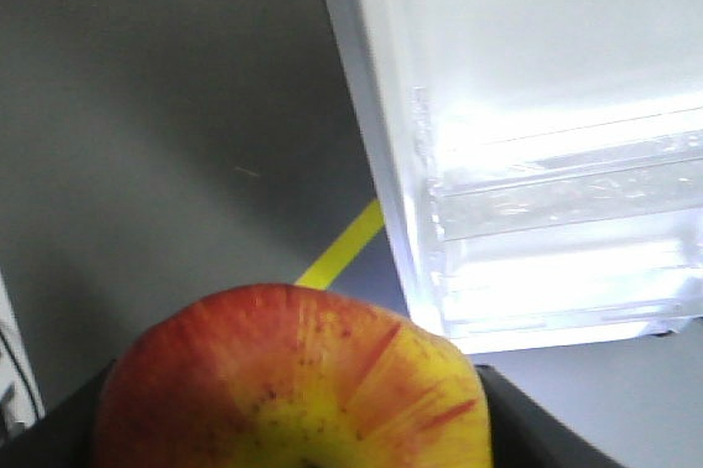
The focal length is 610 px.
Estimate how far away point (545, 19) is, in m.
0.364
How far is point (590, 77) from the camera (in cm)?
41.1
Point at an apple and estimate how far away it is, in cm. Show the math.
Position in the image: (295, 410)
Edge pixels: (95, 427), (489, 427)
Apparent size = 489 − 95 = 394 px
Real size ≈ 5.7 cm
Distance from the camera = focal length × real size / apparent size = 610 × 5.7 / 394 = 8.8 cm
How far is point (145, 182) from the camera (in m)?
1.474
